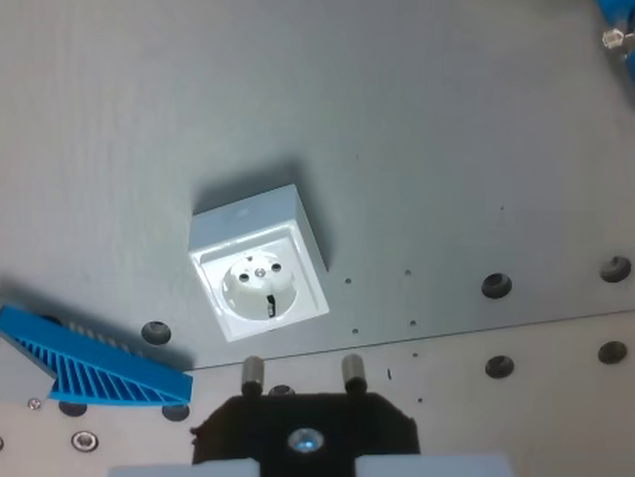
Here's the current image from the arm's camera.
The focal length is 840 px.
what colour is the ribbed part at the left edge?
bright blue
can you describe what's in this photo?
a white power socket in a square box sits on a grey metal surface with holes in it. a black gripper mount with two metal pins shows at the bottom edge, and there's a blue ribbed part on the left. a bit of something blue also pokes in at the top right corner.
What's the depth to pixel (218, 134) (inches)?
18.2
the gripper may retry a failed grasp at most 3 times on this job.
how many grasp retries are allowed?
3 retries
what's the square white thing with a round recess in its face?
it's a surface-mounted power socket.
